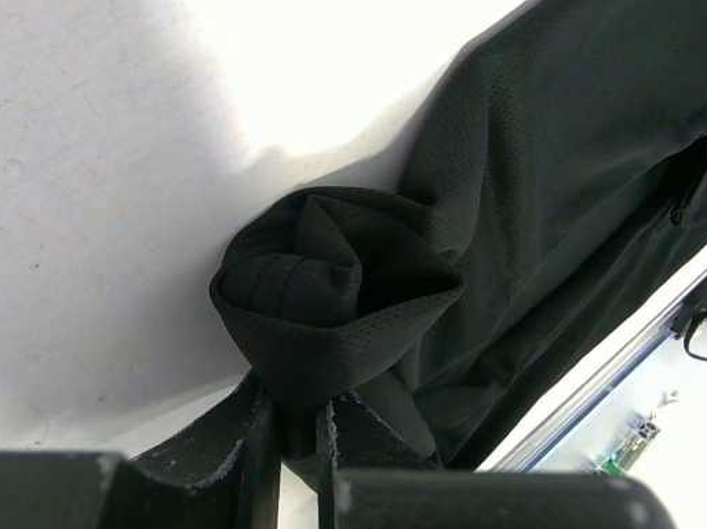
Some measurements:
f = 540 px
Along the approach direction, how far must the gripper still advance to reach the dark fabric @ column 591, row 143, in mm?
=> 78 mm
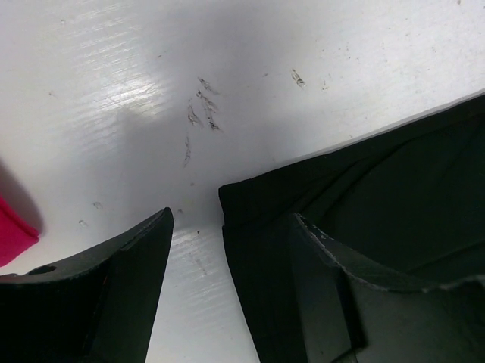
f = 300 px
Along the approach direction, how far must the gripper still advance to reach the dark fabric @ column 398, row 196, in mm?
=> 25 mm
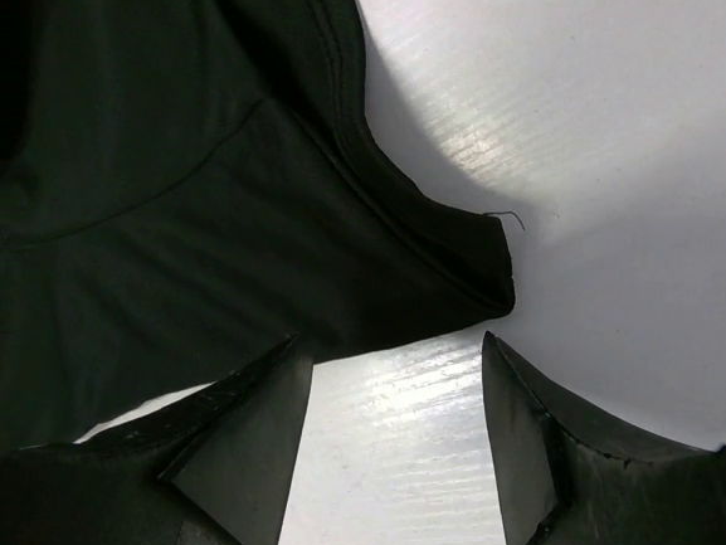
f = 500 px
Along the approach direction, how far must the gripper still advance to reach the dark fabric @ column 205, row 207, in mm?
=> 54 mm
